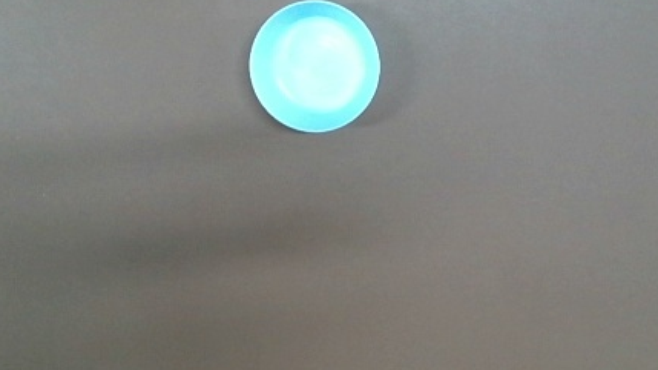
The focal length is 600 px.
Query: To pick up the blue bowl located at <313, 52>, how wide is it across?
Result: 12.2 centimetres
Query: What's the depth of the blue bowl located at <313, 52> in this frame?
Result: 57.8 centimetres
